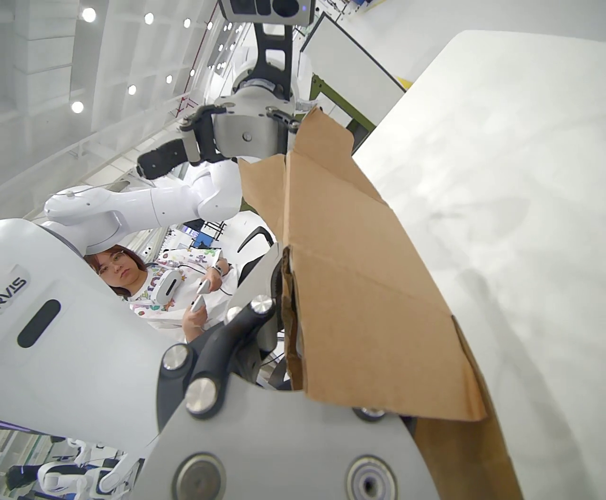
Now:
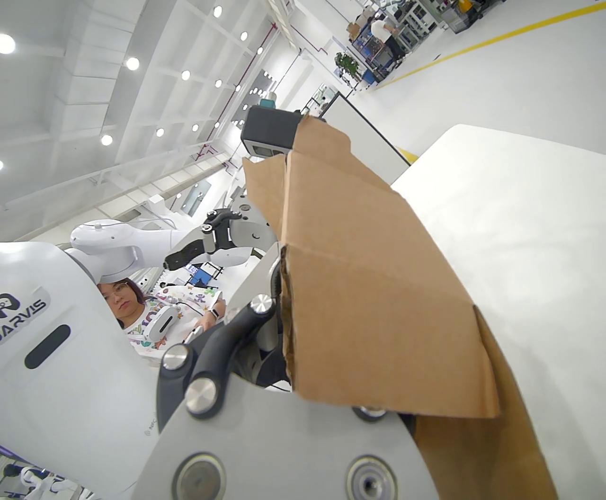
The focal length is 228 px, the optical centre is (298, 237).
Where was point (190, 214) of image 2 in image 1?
[181, 177]
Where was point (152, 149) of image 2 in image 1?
[127, 110]
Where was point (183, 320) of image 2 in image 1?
[188, 282]
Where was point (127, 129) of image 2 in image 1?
[96, 91]
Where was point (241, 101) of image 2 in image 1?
[215, 41]
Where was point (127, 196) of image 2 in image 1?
[111, 166]
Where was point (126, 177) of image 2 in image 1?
[106, 145]
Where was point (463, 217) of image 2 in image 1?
[475, 136]
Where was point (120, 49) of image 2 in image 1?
[73, 1]
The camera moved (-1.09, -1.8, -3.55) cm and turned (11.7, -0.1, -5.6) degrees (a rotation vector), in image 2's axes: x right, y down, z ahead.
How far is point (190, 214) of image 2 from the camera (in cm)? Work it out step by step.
Same point in image 1: (181, 177)
Lens distortion: small
Corrected for the turn = (181, 177) rotated by (-11.7, 0.1, 5.6) degrees = (190, 214)
Shift in x = 190 - 190 = 0 px, too small to triangulate
Depth by eye: about 614.0 cm
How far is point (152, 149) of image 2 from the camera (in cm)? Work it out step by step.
Same point in image 1: (127, 110)
Lens distortion: too large to triangulate
Depth by eye: about 532.8 cm
